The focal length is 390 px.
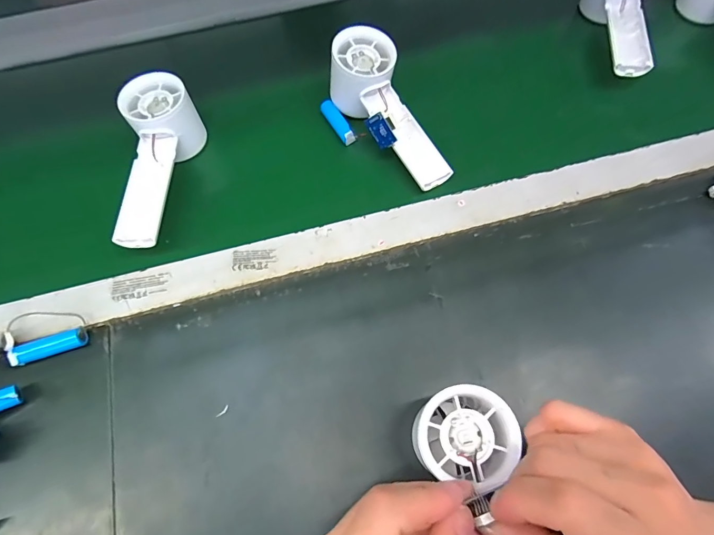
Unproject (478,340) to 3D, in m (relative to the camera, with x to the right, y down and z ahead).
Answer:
(0.092, 0.056, 0.296)

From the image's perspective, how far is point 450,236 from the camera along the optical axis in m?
0.331

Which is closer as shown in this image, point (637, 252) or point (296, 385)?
point (296, 385)

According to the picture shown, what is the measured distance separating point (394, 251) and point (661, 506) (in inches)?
8.86

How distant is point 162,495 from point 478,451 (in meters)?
0.207

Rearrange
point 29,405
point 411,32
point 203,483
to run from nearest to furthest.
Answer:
point 203,483
point 29,405
point 411,32

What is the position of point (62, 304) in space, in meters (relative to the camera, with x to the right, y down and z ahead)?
(-0.236, 0.030, 0.320)

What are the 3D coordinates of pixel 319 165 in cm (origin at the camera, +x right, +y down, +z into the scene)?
(-12.5, -34.4, 135.4)

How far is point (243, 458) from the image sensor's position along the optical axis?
10.48 inches

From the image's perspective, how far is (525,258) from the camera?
0.321 metres

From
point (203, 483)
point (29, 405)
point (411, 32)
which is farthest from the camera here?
point (411, 32)

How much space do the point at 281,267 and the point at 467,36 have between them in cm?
70.2

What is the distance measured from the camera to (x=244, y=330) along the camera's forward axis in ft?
0.999

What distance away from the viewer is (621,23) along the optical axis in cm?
39.9

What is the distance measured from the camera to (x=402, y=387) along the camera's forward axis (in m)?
0.280

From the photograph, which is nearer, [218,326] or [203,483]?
[203,483]

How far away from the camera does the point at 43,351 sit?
0.300 metres

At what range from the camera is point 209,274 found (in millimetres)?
326

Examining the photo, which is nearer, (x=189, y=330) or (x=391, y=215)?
(x=189, y=330)

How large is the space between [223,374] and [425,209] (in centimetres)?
21.1

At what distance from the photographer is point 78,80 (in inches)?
37.24

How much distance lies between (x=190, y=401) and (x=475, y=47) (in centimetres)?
81.1

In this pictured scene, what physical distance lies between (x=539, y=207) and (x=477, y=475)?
227 mm
